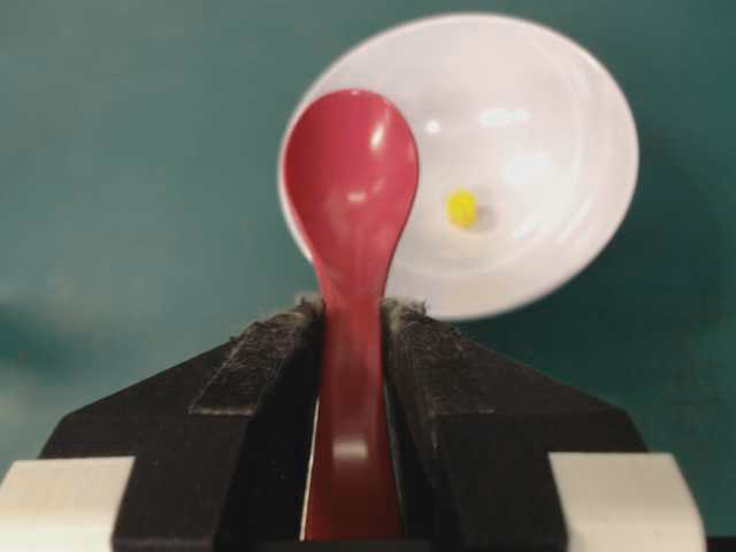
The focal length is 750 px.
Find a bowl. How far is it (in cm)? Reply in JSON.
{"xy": [541, 161], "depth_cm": 36.2}
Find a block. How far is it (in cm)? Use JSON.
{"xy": [462, 207], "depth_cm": 35.1}
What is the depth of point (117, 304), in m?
0.399
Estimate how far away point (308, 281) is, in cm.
38.4
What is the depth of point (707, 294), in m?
0.343
